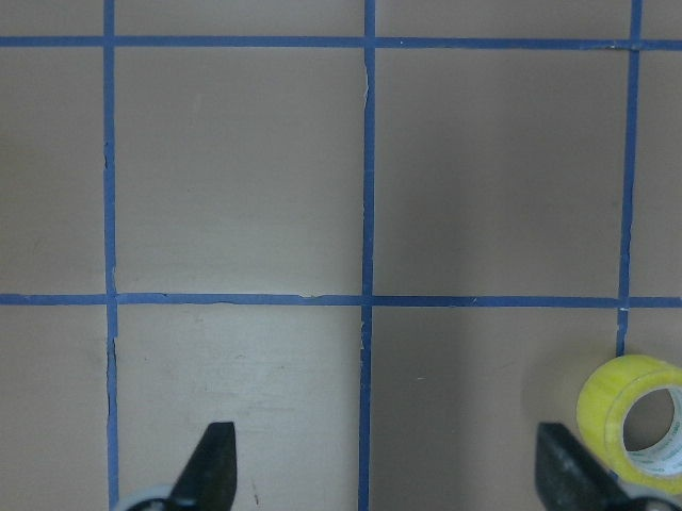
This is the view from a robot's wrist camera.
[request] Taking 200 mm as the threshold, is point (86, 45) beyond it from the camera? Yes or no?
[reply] yes
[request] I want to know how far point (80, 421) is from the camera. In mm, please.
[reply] 421 mm
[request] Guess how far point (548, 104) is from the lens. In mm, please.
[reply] 402 mm
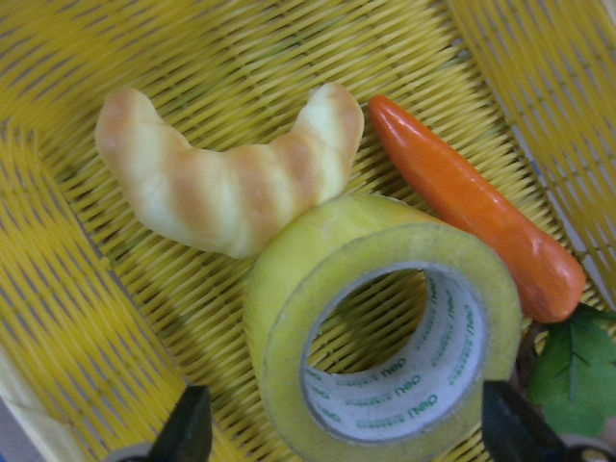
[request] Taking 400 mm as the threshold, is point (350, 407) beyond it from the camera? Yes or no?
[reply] no
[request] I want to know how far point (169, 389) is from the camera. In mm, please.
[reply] 211 mm
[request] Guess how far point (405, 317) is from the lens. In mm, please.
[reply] 240 mm
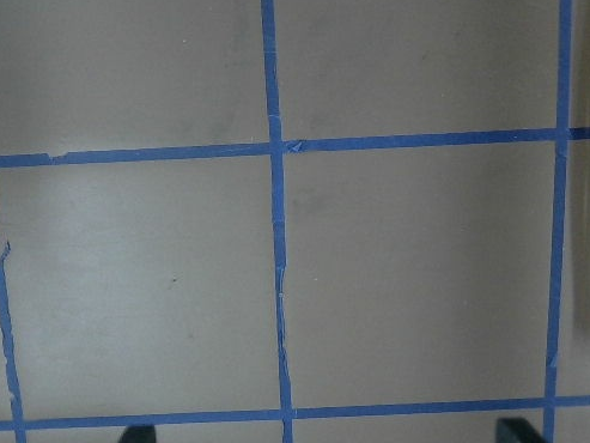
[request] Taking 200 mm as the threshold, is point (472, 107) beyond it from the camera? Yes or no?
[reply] yes
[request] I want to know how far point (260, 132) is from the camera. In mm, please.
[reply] 458 mm
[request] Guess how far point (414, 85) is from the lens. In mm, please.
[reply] 454 mm
